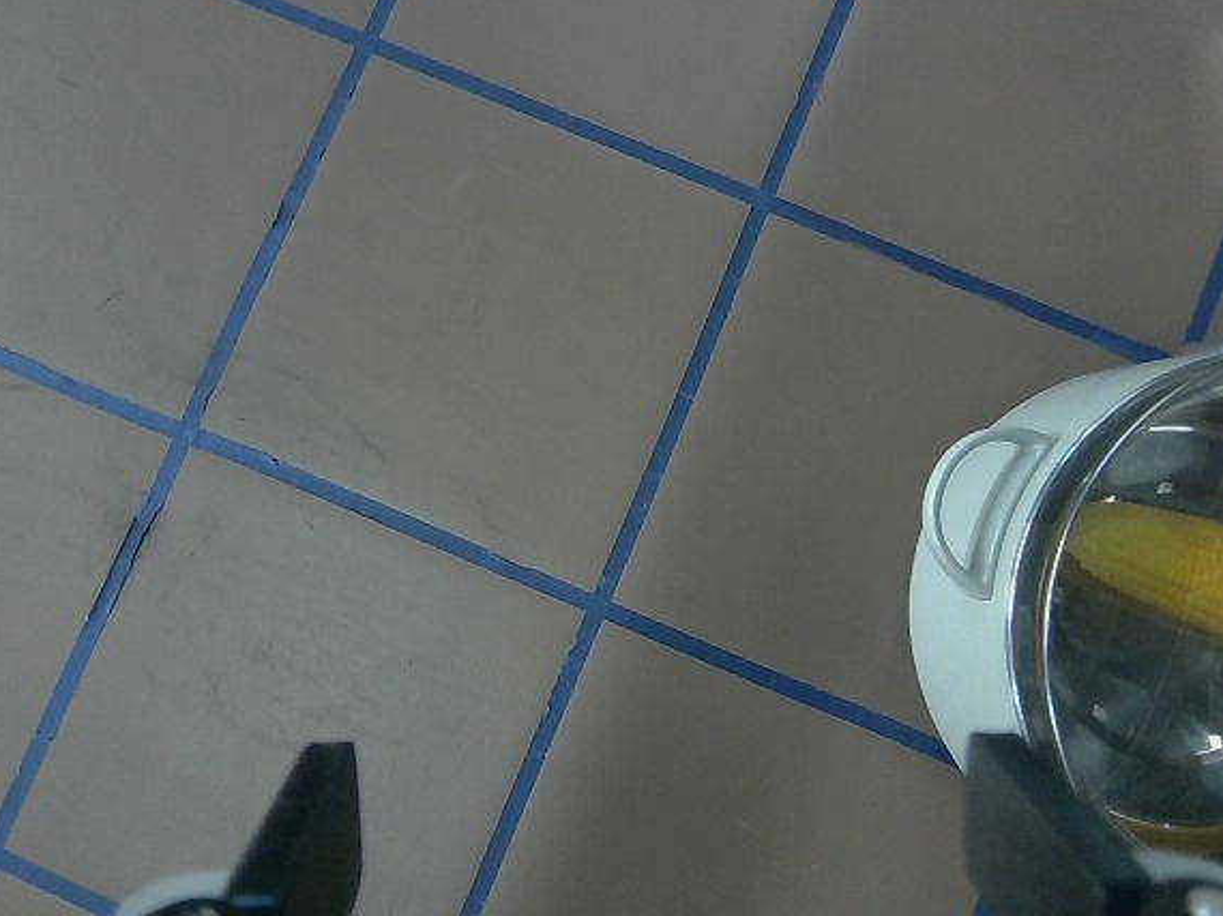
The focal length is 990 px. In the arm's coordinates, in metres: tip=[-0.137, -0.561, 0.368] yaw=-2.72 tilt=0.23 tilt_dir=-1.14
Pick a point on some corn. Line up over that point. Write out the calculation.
Corn: at (1183, 563)
Where the gripper would land: (603, 601)
Offset right in the picture ≈ 0.255 m
Offset up in the picture ≈ 0.018 m
Picture right, in the arm's axes = (cos(yaw), sin(yaw)) = (cos(-2.72), sin(-2.72)) = (-0.912, -0.409)
Picture up, in the arm's axes = (-sin(yaw), cos(yaw)) = (0.409, -0.912)
Move = offset right · picture right + offset up · picture up = 0.255 · (-0.912, -0.409) + 0.018 · (0.409, -0.912) = (-0.225, -0.121) m
Target = tip + move = (-0.137, -0.561) + (-0.225, -0.121) = (-0.362, -0.682) m
Distance to move = √((-0.225)² + (-0.121)²) = 0.255 m
Lined up to begin with (within 0.02 m)? 0.255 ≥ 0.02, so no
